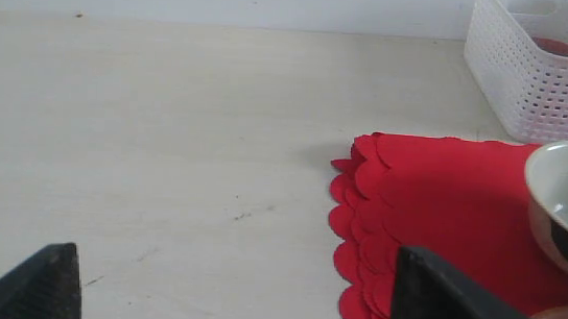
fingertip-to-bowl at column 549, row 163 distance - 11.2 inches
left/right shift for the white perforated basket at column 524, row 79 - right: 9.1 inches
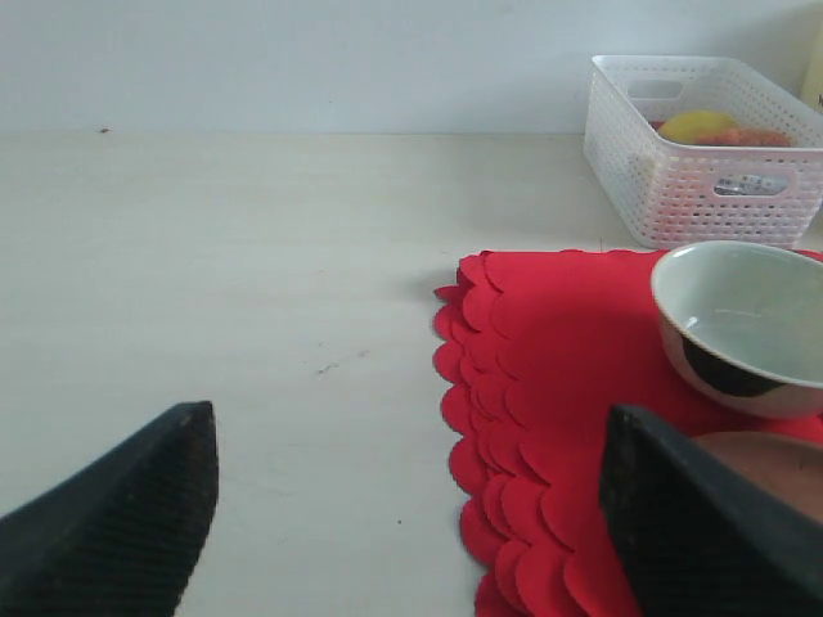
fingertip-to-white perforated basket at column 675, row 196 distance - 14.9 inches
left/right shift for the bowl at column 738, row 302 - right: 7.4 inches
